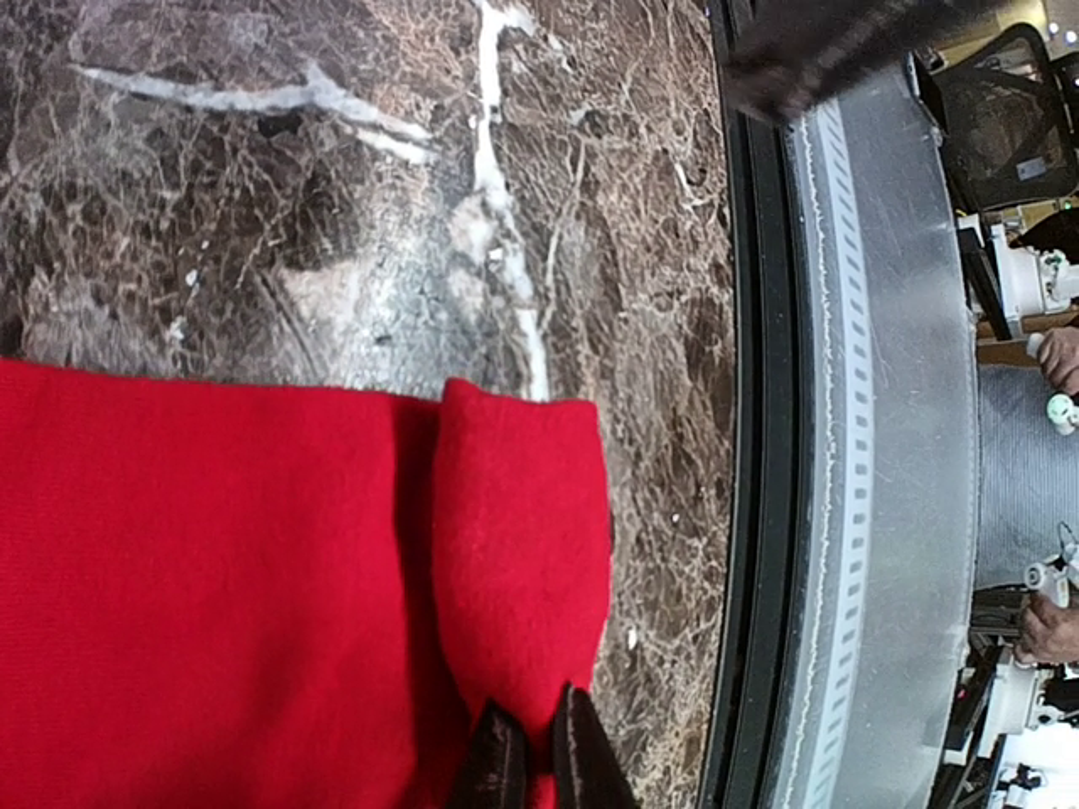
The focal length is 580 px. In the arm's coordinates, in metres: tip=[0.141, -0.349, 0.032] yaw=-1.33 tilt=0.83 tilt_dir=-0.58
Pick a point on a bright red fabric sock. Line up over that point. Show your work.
Bright red fabric sock: pixel (241, 622)
Spot straight below the gripper: (471, 676)
Gap right in the picture ≈ -0.047 m
Gap up in the picture ≈ 0.021 m
Picture right, in the arm's axes = (cos(yaw), sin(yaw)) = (cos(-1.33), sin(-1.33)) = (0.238, -0.971)
Picture up, in the arm's axes = (-sin(yaw), cos(yaw)) = (0.971, 0.238)
Move = gap right × picture right + gap up × picture up = -0.047 × (0.238, -0.971) + 0.021 × (0.971, 0.238) = (0.009, 0.051) m
Goal = tip + move = (0.141, -0.349) + (0.009, 0.051) = (0.150, -0.298) m
Distance to move = √(0.009² + 0.051²) = 0.052 m
Already lined up (within 0.02 m)? 0.052 ≥ 0.02, so no
